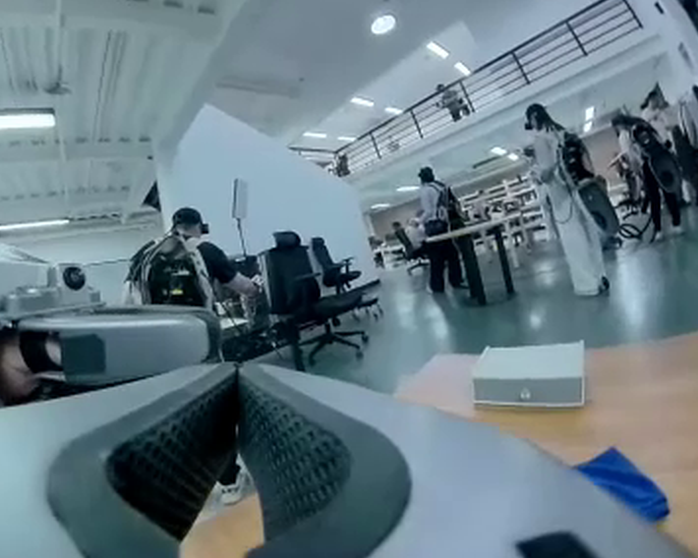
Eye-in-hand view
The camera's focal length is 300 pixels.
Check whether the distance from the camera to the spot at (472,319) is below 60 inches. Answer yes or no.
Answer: No.
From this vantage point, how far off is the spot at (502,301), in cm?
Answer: Roughly 286.3 centimeters.
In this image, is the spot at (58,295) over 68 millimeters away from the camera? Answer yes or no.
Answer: Yes.
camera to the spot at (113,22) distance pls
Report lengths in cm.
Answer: Roughly 91.0 centimeters.
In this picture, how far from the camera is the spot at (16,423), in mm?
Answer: Roughly 36 millimeters.
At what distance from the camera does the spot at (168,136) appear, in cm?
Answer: Roughly 232.8 centimeters.
